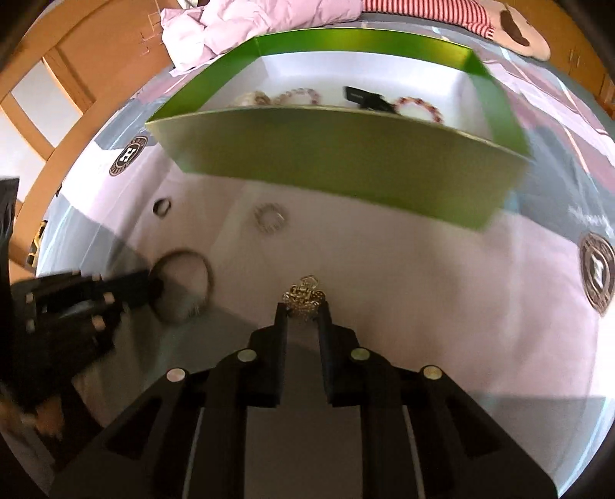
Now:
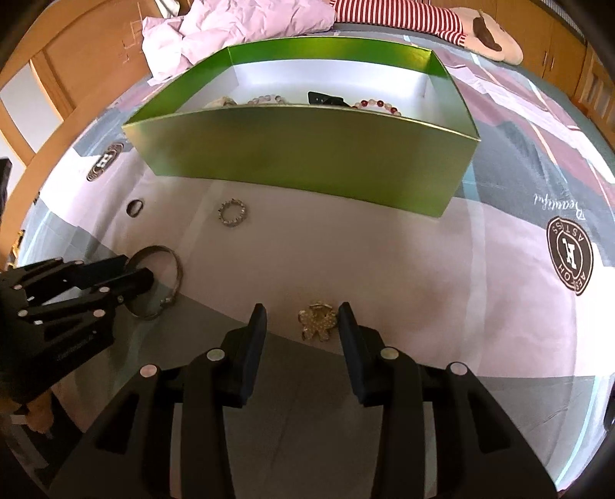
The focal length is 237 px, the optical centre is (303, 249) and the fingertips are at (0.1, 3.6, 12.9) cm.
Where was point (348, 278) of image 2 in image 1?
[387, 293]
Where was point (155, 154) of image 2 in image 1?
[182, 151]
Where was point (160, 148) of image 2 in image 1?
[187, 145]
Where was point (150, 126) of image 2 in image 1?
[175, 123]
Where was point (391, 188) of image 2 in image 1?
[434, 199]
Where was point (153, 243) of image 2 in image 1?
[182, 246]
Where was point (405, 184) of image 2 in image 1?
[447, 195]
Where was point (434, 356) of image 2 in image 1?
[466, 375]
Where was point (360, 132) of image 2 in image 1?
[403, 141]
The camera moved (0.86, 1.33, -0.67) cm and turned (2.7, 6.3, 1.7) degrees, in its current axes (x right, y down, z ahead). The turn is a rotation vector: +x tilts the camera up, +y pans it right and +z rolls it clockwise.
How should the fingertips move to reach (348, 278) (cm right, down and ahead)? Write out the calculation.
Match in image 1: (387, 293)
Lens distortion: too large to triangulate
Estimated depth: about 13.8 cm
Right of the camera = (x - centre x) * depth / focal length = (348 - 303) * 13.8 / 237 = 2.6 cm
Down from the camera = (y - centre y) * depth / focal length = (278 - 249) * 13.8 / 237 = 1.7 cm
Offset = (right, down, depth) - fingertips = (2.6, 1.7, 13.8) - (0.1, 3.6, 12.9) = (2.5, -1.9, 0.9) cm
Between the fingers? maybe
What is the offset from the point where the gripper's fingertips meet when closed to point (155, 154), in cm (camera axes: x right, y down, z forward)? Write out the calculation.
Match in image 1: (182, 151)
Lens distortion: too large to triangulate
Estimated depth: about 17.4 cm
Right of the camera: about -13.6 cm
Down from the camera: about -8.8 cm
Offset = (right, down, depth) - fingertips = (-13.6, -8.8, 17.4) - (0.1, 3.6, 12.9) = (-13.7, -12.4, 4.5) cm
Between the fingers? no
